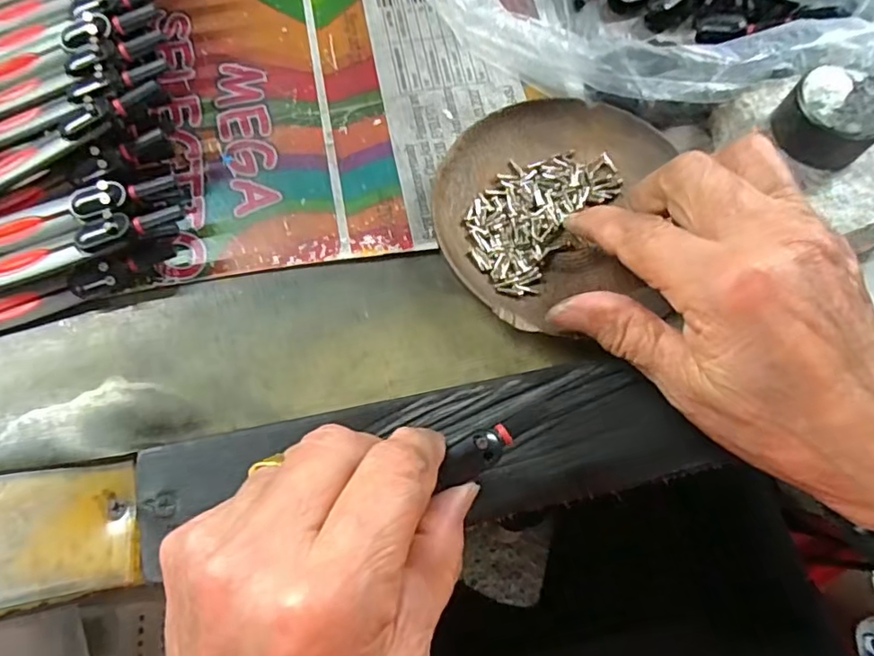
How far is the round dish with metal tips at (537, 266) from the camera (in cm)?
25.3
